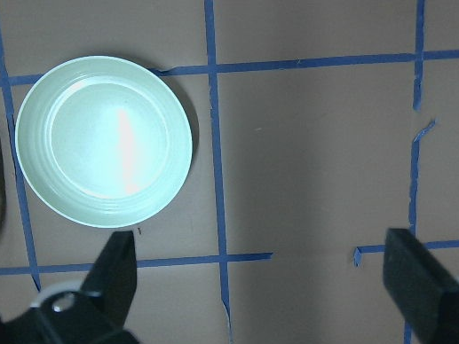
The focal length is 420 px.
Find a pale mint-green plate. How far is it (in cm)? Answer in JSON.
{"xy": [102, 135], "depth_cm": 48.4}
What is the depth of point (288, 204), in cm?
51.0
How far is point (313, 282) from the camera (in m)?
0.53
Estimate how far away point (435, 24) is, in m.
0.47
